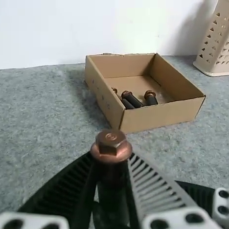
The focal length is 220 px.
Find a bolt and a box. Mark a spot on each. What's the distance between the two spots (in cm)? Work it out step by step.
Bolt: at (110, 144), depth ≈ 10.8 cm
Box: at (109, 105), depth ≈ 36.8 cm
Difference in the image plane ≈ 3.5 cm
Depth difference = 36.8 − 10.8 = 26.0 cm
Total distance = √(difference in the image plane² + depth difference²) = √(3.5² + 26.0²) = 26.2 cm
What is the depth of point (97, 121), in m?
0.375
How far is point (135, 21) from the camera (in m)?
0.526
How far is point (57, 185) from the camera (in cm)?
9.5
